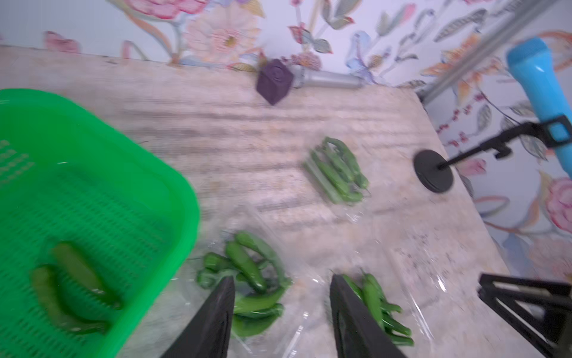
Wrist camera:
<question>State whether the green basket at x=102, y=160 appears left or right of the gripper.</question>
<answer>left</answer>
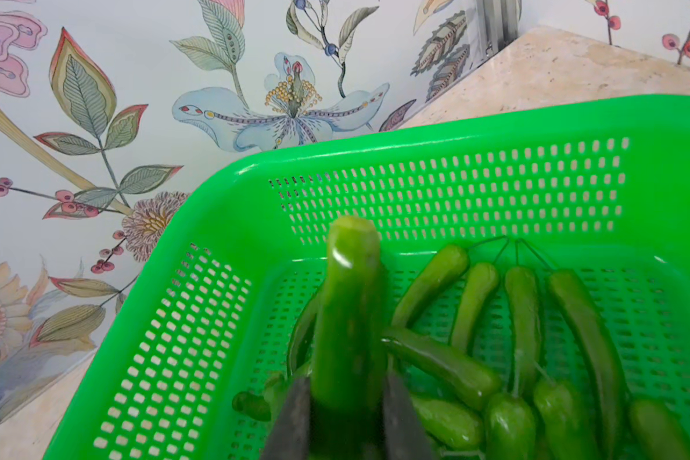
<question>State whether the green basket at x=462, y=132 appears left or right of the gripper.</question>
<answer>right</answer>
